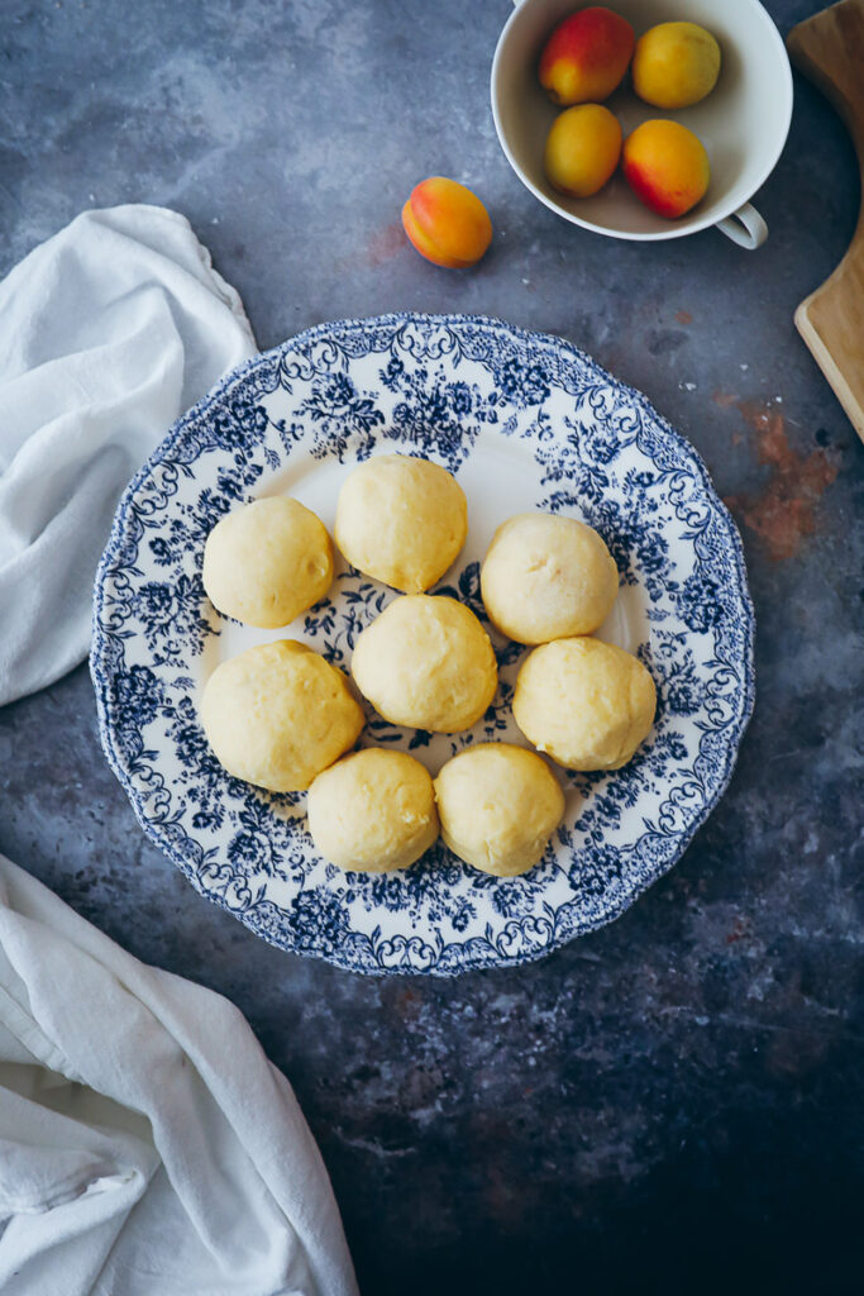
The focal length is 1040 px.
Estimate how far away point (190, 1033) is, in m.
0.453
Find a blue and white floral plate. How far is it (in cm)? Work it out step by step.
Location: (501, 471)
Opposite edges: (232, 911), (600, 372)
Size in the image = √((600 − 232)² + (911 − 372)²) = 653 px
Real size ≈ 27.7 cm
Depth = focal length × real size / size in the image = 1040 × 27.7 / 653 = 44.1 cm
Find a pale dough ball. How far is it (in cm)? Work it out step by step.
Location: (278, 715)
Opposite edges: (201, 706), (362, 724)
Size in the image = √((362 − 201)² + (724 − 706)²) = 162 px
Real size ≈ 6.5 cm
Depth = focal length × real size / size in the image = 1040 × 6.5 / 162 = 41.7 cm
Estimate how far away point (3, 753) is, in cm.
47.8
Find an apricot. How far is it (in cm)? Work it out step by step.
Location: (666, 166)
Opposite edges: (644, 122), (688, 210)
Size in the image = √((688 − 644)² + (210 − 122)²) = 98 px
Real size ≈ 4.1 cm
Depth = focal length × real size / size in the image = 1040 × 4.1 / 98 = 43.5 cm
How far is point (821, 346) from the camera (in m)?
0.456
